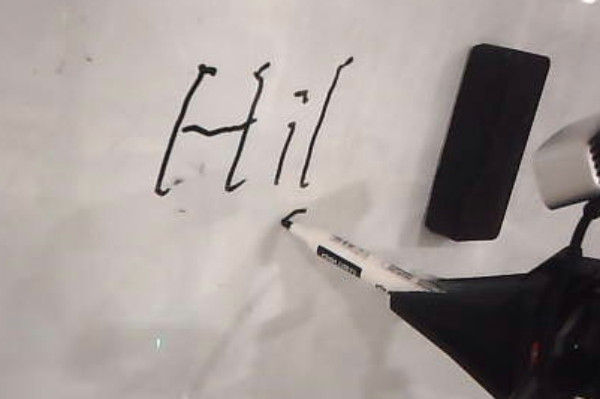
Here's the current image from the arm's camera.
Prompt: Let me know whether the black eraser at 503,79 exceeds 0.1 m in width.
A. No
B. Yes
Response: A

Prompt: Depth reading at the whiteboard at 21,335?
A. 1.14 m
B. 0.32 m
C. 2.15 m
D. 0.61 m
Response: B

Prompt: What is the longest dimension of the black eraser at 503,79?
A. 0.04 m
B. 0.02 m
C. 0.07 m
D. 0.12 m
Response: D

